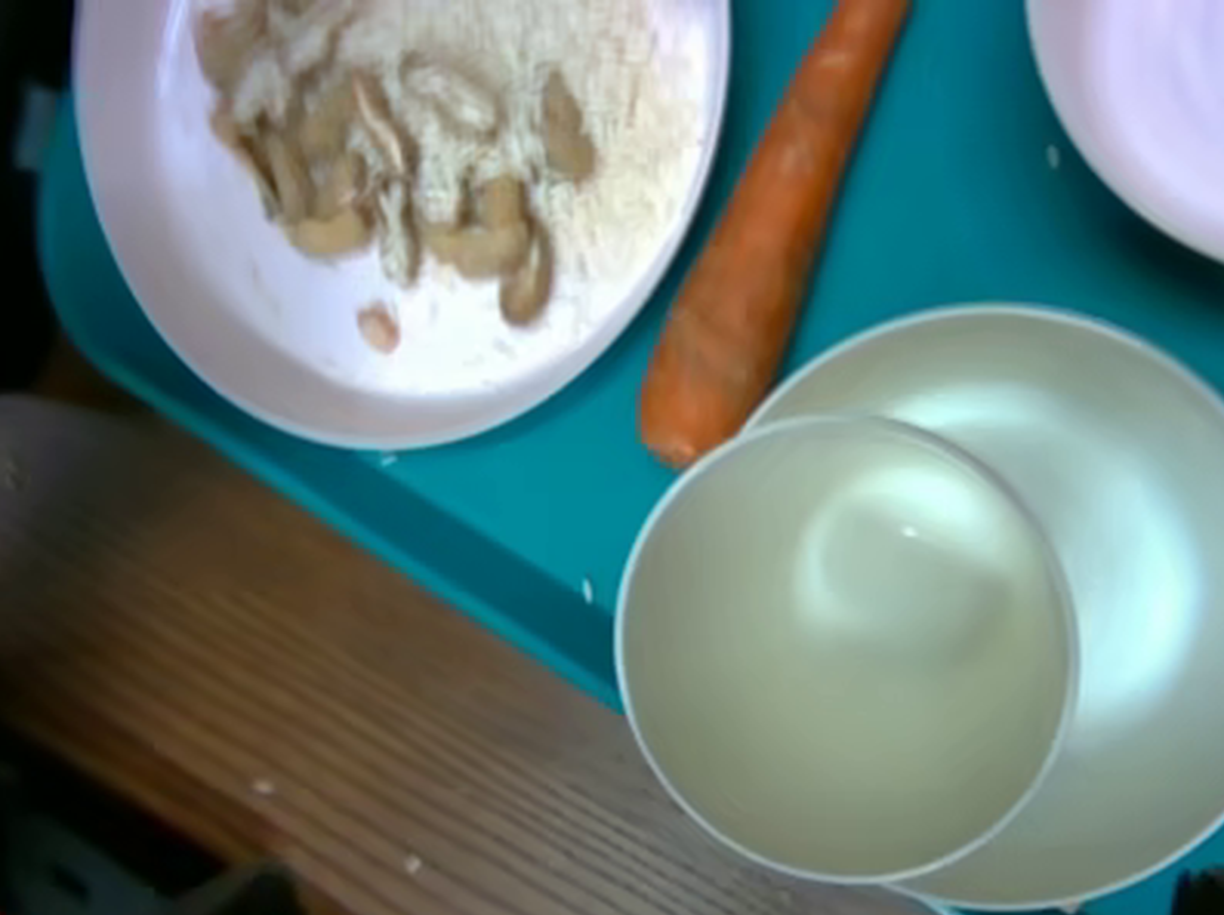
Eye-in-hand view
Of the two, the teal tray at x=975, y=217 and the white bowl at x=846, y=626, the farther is the teal tray.
